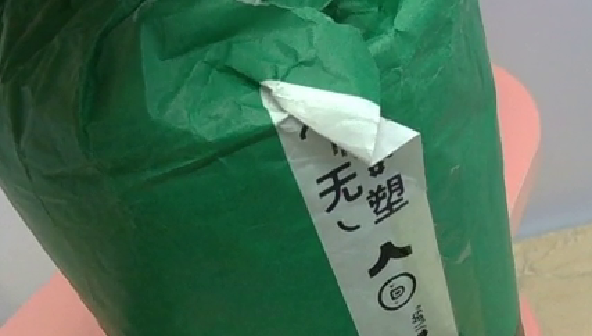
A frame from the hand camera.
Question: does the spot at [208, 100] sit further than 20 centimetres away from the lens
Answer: nope

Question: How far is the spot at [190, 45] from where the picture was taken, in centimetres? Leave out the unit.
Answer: 8.1

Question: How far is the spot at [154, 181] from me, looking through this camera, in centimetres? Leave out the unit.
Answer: 8.0

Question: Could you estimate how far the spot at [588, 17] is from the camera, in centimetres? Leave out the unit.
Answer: 39.3

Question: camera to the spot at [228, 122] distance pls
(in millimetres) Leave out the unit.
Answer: 77

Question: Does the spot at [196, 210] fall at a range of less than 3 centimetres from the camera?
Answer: nope

